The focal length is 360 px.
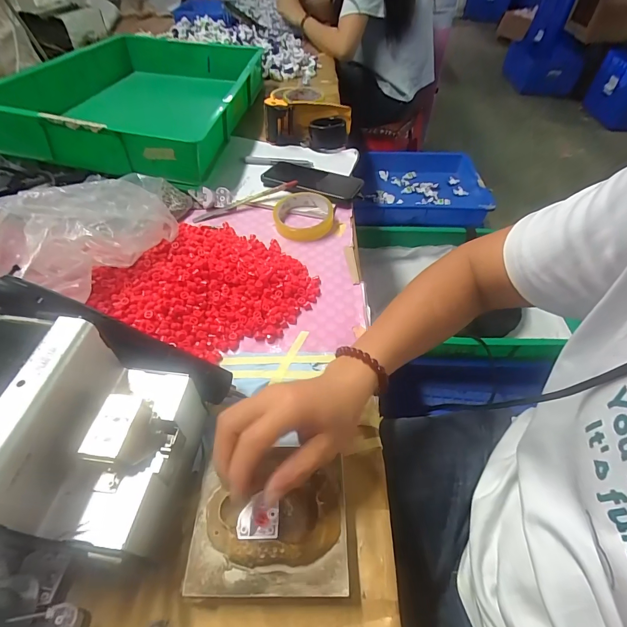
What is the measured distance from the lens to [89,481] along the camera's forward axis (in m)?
0.243

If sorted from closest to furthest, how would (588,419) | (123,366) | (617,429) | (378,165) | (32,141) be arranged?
(617,429) → (588,419) → (123,366) → (32,141) → (378,165)

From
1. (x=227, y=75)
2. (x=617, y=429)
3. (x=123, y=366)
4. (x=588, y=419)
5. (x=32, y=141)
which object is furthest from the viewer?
(x=227, y=75)

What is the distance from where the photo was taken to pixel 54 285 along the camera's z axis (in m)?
0.384

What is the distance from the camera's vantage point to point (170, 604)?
262mm

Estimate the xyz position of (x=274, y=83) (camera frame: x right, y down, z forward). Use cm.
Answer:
(-12.0, -71.1, 112.0)

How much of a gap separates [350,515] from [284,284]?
265 mm

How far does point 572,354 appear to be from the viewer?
28.9cm

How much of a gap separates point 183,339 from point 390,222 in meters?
0.958

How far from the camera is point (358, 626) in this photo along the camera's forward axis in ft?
0.840

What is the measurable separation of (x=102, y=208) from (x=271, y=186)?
289 mm

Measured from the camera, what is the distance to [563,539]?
10.93 inches

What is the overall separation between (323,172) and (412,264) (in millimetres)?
423

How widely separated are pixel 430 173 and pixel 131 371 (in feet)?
4.693

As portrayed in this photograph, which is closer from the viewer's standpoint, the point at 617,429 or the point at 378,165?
the point at 617,429

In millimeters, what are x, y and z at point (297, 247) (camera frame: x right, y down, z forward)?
(-23, -96, 528)

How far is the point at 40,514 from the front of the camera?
226 mm

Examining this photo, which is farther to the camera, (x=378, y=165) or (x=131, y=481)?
(x=378, y=165)

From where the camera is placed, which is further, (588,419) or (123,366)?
(123,366)

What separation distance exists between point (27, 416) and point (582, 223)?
38.2cm

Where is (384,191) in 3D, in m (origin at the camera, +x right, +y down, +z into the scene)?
(0.262, -0.448, 1.329)

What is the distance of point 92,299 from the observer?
1.451ft

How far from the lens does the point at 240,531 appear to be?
26.6 cm
